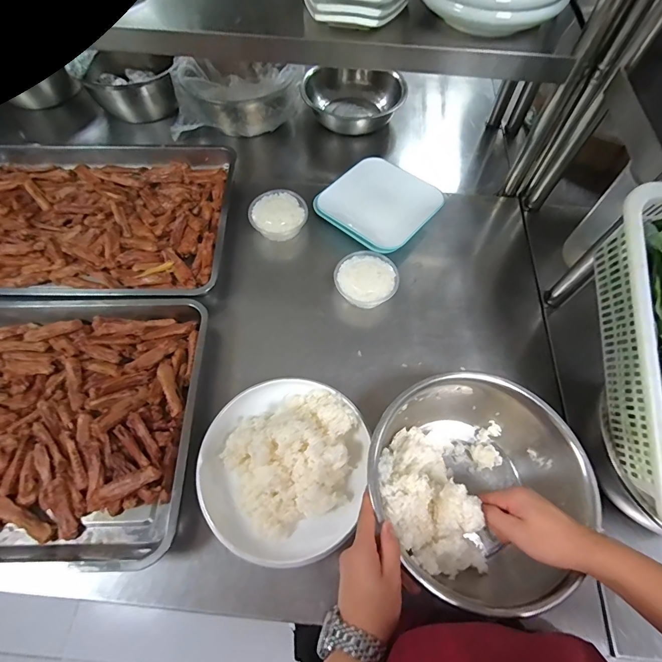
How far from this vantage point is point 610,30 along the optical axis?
1.894ft

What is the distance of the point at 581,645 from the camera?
0.36 m

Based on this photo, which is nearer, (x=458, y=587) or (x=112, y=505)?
(x=458, y=587)

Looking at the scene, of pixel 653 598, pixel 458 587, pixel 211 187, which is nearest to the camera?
pixel 653 598

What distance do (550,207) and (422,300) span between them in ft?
1.36

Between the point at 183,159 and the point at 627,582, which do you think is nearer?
the point at 627,582

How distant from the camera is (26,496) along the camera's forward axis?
0.52 metres

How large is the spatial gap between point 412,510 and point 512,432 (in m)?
0.22

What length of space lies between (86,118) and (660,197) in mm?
1383

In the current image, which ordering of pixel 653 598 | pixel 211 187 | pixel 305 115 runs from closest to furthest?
pixel 653 598
pixel 211 187
pixel 305 115

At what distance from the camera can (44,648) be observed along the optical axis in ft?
3.92

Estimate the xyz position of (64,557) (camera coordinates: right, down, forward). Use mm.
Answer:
(-349, 297, 483)

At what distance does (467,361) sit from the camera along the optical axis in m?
0.65

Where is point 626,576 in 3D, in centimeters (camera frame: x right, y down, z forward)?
(28.5, 23.7, 35.6)

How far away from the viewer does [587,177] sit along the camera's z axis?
2.936 ft

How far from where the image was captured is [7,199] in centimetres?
79.2

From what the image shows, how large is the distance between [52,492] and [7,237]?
20.91 inches

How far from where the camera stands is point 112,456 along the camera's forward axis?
0.55 m

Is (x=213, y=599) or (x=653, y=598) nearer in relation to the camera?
(x=653, y=598)

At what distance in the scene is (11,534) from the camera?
52.0 cm

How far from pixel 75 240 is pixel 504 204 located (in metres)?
0.90

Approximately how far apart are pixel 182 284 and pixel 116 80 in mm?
700

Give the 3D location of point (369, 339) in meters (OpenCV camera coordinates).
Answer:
(0.070, 0.016, 0.664)
